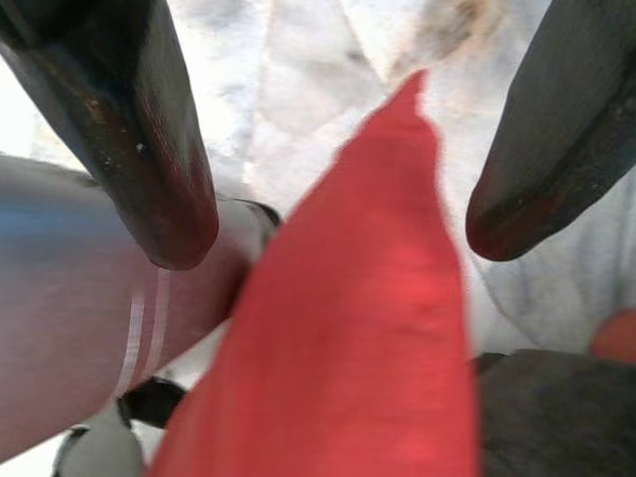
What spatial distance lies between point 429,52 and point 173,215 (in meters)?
0.719

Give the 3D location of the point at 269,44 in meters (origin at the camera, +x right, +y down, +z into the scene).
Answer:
(-0.073, -0.295, 0.653)

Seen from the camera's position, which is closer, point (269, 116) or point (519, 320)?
point (269, 116)

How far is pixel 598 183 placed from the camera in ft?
0.221

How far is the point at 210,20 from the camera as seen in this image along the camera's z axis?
0.638 m

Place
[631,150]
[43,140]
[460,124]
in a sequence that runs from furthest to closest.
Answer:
[460,124], [43,140], [631,150]

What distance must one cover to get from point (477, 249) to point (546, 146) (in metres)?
0.032

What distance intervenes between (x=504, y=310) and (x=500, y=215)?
2.426 ft

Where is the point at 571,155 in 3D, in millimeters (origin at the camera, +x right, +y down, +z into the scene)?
(39, -13, 66)

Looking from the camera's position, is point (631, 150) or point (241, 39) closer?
point (631, 150)

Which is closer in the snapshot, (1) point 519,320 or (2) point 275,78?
(2) point 275,78

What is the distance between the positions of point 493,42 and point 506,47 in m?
0.024

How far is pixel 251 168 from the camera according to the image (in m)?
0.656

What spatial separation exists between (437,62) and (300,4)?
23.7cm

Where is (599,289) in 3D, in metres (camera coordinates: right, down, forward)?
(0.530, 0.096, 0.800)

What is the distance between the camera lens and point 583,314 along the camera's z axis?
0.796m

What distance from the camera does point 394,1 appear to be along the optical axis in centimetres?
68.4

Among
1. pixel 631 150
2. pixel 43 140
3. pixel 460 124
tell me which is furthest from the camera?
pixel 460 124

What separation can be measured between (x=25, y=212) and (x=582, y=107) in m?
0.144

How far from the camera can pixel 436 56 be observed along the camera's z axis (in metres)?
0.700

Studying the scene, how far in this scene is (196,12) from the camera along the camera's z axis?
634 millimetres

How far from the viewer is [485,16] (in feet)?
2.335

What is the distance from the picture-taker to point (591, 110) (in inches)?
2.42
